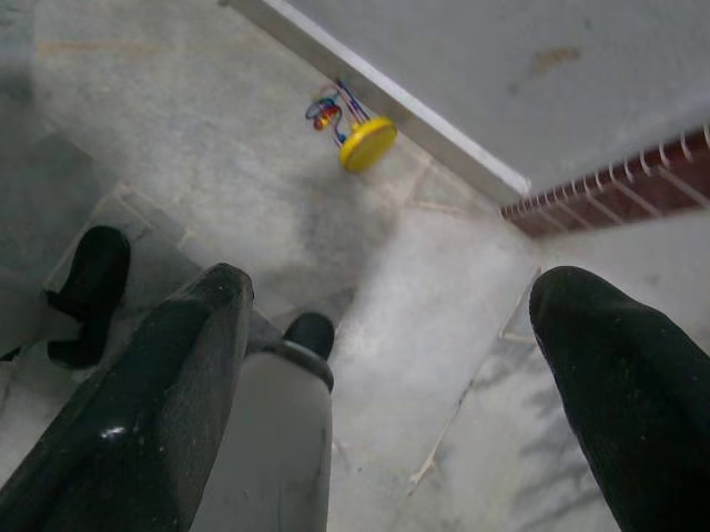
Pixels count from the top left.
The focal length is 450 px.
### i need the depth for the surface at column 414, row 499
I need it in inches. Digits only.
24.5

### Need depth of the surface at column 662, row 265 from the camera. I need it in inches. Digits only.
24.9

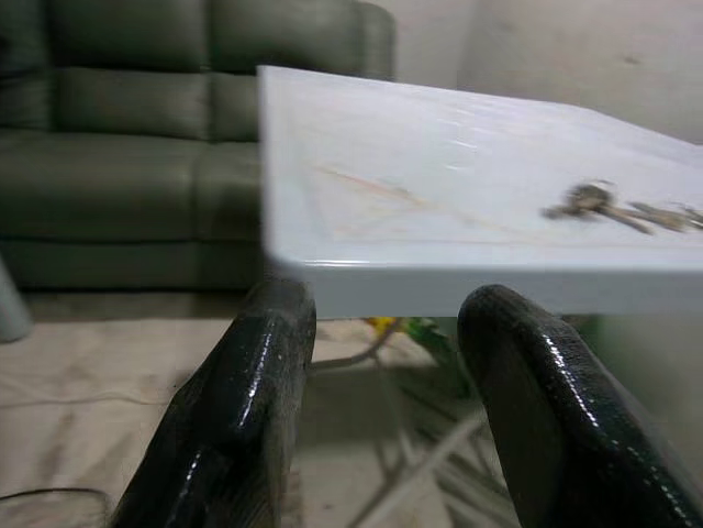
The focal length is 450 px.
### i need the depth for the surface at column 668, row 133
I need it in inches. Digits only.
37.9

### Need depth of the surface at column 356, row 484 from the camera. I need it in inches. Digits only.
36.2

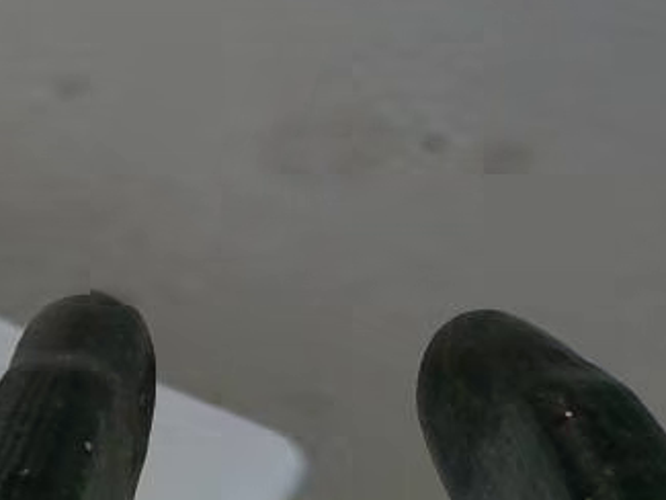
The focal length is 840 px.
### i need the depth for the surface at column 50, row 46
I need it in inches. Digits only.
17.1

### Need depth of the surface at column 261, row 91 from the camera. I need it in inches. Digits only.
17.2

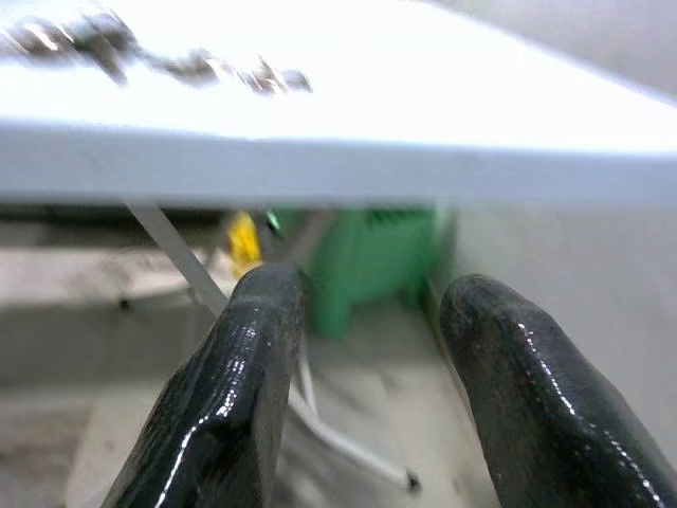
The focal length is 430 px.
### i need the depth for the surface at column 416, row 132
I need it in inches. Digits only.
8.6

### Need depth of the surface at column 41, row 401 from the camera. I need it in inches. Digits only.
33.5

